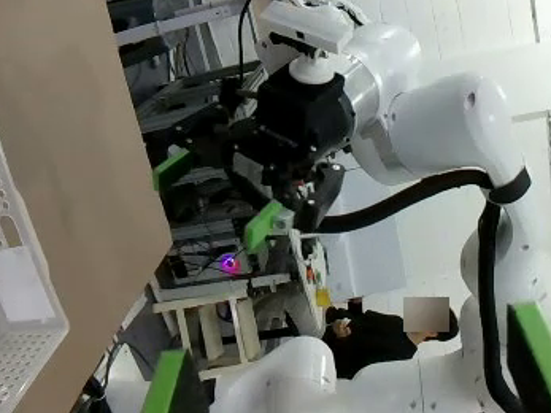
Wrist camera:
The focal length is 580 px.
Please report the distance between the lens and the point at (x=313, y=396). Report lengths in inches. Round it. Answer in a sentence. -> The depth of the point at (x=313, y=396) is 34 in.
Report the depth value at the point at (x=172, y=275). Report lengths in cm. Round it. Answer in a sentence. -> Along the camera's viewing axis, the point at (x=172, y=275) is 291 cm out.
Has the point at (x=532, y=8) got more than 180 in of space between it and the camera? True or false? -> false
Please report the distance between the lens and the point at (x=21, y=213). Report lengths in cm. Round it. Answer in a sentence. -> Looking through the camera, the point at (x=21, y=213) is about 52 cm away.
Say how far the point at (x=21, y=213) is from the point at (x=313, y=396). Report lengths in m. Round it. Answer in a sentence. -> A string stretched from the point at (x=21, y=213) to the point at (x=313, y=396) would measure 0.54 m.
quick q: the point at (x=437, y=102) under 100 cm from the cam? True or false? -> true
